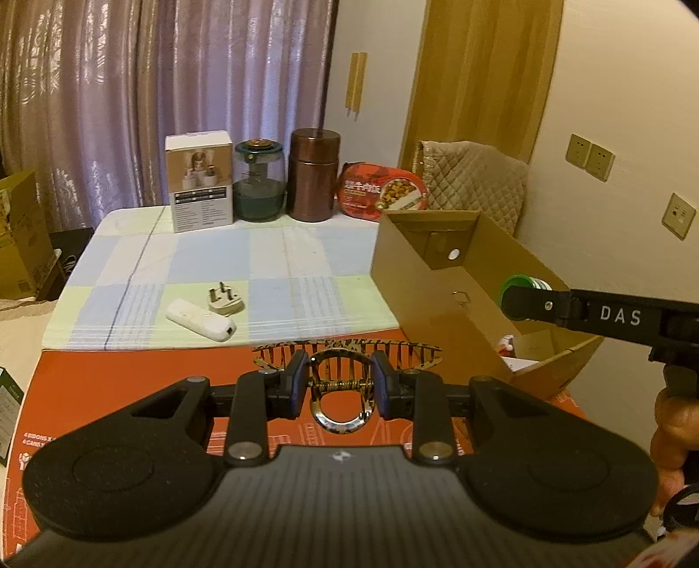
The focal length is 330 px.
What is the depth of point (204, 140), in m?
0.572
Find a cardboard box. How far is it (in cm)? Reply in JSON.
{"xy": [200, 158], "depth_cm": 56.2}
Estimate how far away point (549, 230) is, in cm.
92.1
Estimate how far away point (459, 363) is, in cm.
35.6
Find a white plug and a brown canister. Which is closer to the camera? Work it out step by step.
White plug: pixel (224, 298), depth: about 47.4 cm
Brown canister: pixel (314, 154), depth: about 64.9 cm
Compare the depths: 47.4 < 64.9
Closer to the camera: white plug
